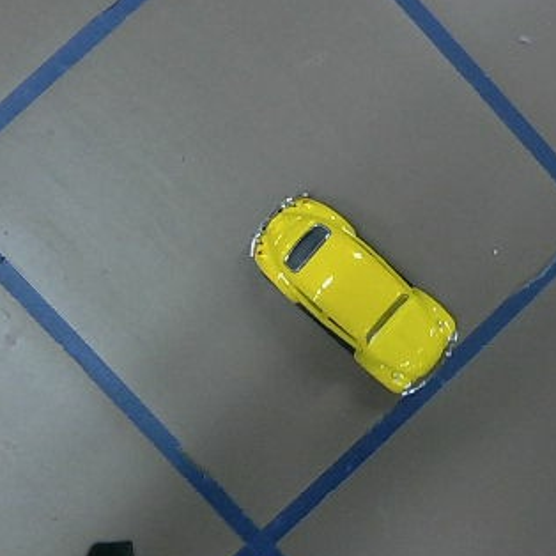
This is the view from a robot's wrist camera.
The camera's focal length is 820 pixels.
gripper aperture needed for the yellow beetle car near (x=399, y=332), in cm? 4.3 cm
